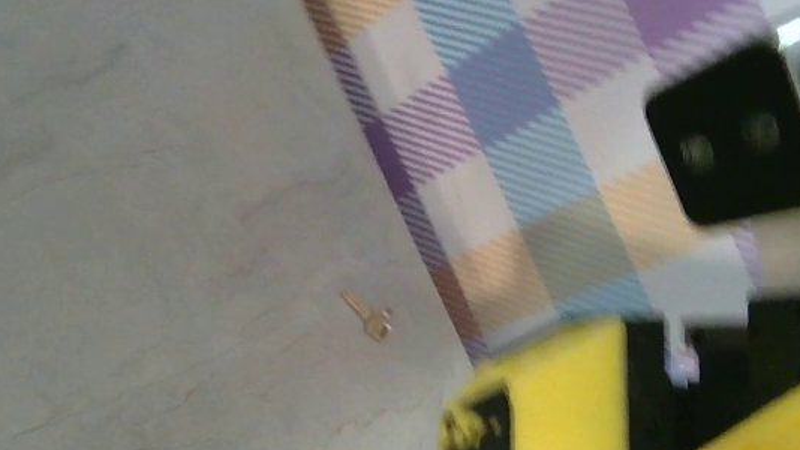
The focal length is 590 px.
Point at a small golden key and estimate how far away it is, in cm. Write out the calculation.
Pixel: (375, 318)
Opposite edges: (348, 291), (389, 332)
Size in the image = √((389 - 348)² + (332 - 291)²) = 58 px
Real size ≈ 4.9 cm
Depth = focal length × real size / size in the image = 590 × 4.9 / 58 = 49.8 cm
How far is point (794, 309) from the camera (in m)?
0.138
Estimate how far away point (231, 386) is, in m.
0.336
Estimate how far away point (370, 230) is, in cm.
52.0
